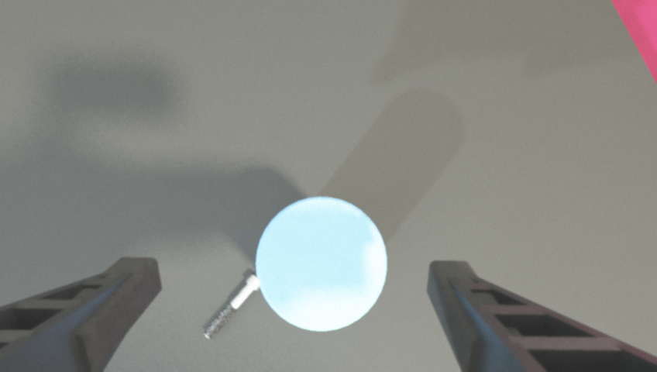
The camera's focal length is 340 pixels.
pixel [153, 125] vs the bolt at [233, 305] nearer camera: the bolt at [233, 305]
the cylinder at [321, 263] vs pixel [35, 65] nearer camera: the cylinder at [321, 263]
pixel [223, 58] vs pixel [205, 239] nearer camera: pixel [205, 239]
